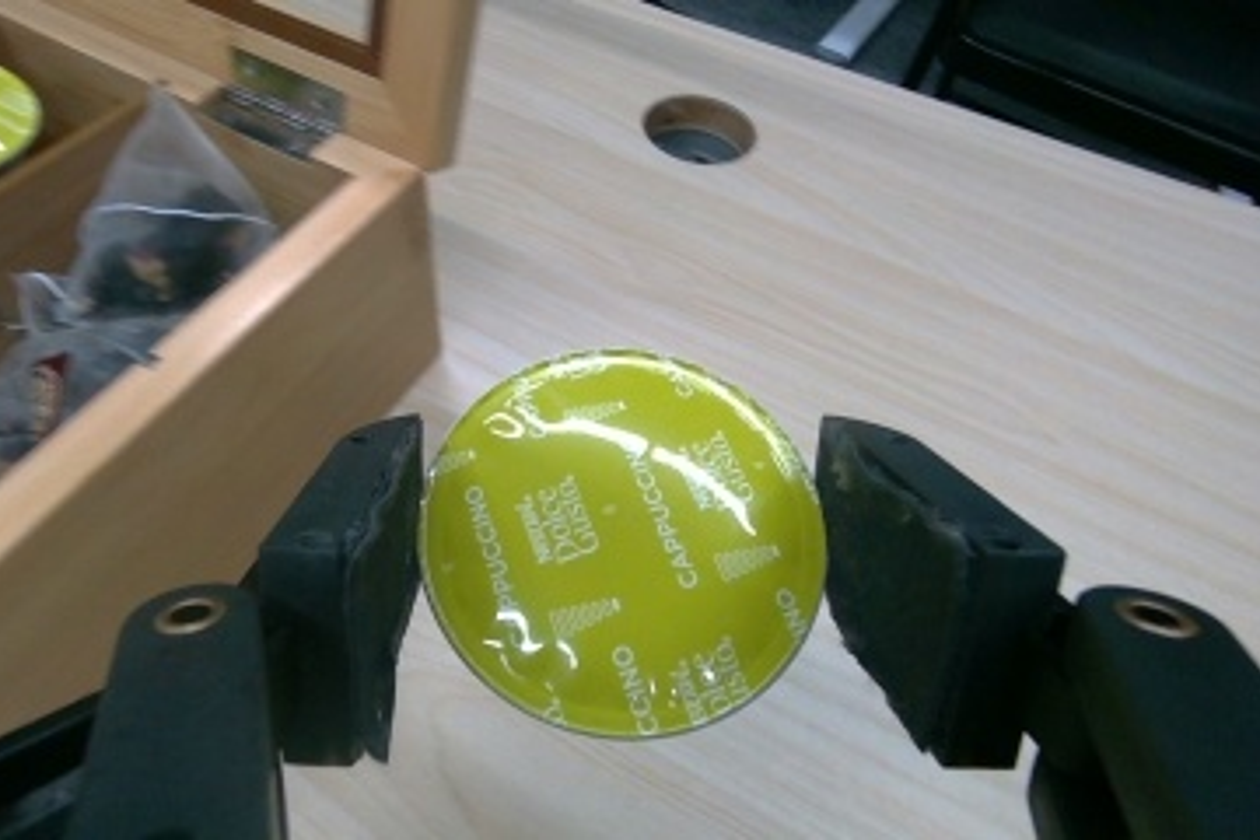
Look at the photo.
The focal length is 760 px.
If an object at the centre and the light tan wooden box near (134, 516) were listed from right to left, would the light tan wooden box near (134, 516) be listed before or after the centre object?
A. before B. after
B
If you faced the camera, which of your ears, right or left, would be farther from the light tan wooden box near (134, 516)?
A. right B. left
B
